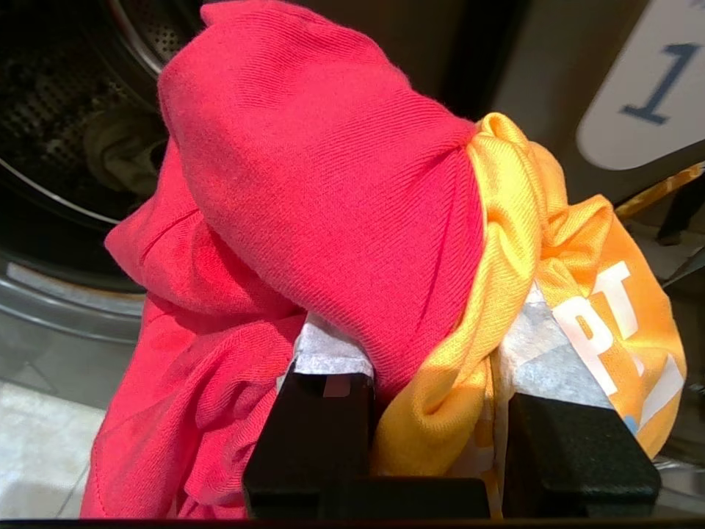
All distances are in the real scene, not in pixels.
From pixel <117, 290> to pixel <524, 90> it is 0.528 meters.
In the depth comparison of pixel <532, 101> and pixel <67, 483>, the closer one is pixel <532, 101>.
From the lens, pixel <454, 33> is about 0.257 meters away.
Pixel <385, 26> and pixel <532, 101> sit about 0.087 meters from each other.
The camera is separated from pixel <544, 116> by 0.236 meters.
